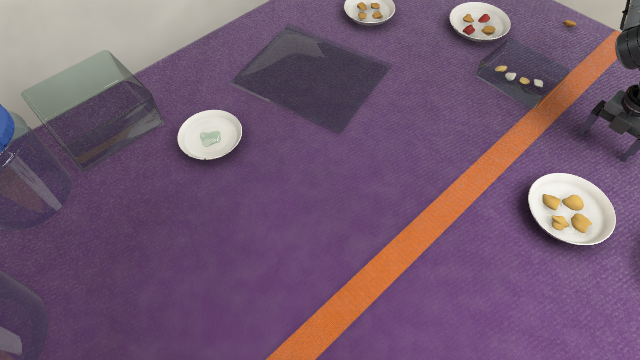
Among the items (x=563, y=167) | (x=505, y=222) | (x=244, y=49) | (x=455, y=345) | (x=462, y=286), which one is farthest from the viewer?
(x=244, y=49)

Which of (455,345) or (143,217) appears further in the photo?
(143,217)

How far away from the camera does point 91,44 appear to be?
1.555 meters

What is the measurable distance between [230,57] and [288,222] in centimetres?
54.5

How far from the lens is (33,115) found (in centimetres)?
156.6

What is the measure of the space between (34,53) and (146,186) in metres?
0.849

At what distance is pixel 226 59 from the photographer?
3.924ft

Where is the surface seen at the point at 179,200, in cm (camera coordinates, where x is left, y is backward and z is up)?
(30.6, -94.6, -4.5)

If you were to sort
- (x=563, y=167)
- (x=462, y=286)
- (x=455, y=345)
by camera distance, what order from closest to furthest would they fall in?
(x=455, y=345)
(x=462, y=286)
(x=563, y=167)

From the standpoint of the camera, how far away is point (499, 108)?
1088 millimetres

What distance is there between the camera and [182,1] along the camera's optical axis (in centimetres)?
170.5

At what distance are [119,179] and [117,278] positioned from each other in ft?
0.785

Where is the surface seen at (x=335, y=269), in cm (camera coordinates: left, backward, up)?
(-3.1, -85.6, -17.6)

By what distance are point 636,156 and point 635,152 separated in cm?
6.1

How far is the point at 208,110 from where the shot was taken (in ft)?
3.463

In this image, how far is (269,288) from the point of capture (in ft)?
2.741

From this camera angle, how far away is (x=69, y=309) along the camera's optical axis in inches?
32.13

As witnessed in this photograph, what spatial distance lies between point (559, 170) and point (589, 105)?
0.786 ft

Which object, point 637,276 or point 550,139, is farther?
point 550,139

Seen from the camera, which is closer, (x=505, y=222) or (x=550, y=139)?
(x=505, y=222)

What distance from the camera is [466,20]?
1256 mm

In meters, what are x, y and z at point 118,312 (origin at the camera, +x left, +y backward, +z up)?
(0.376, -0.812, -0.248)

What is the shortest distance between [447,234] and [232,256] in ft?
1.447
